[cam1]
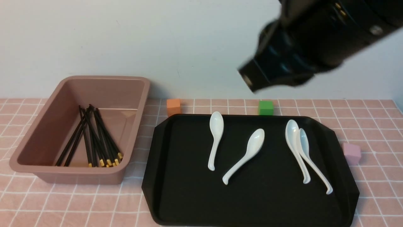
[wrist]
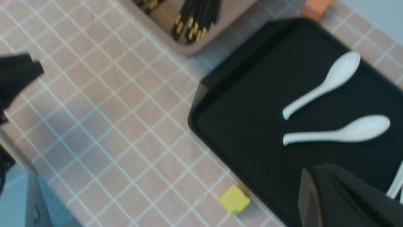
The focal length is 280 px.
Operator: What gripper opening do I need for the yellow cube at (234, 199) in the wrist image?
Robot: 1.4 in
